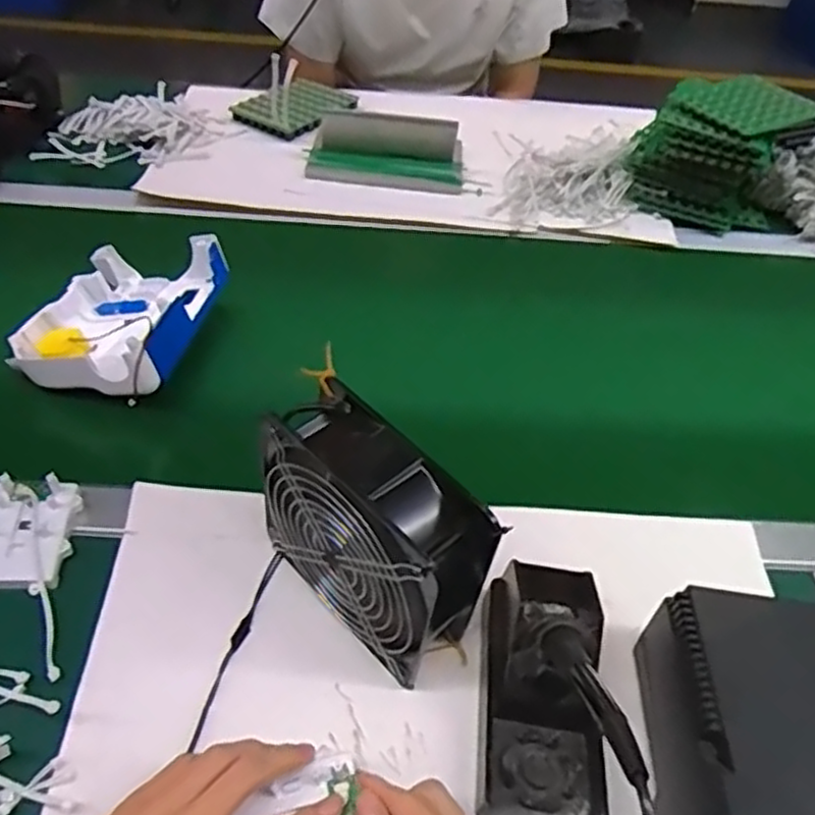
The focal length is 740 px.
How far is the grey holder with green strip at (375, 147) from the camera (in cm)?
96.2
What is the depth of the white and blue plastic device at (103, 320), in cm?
69.6
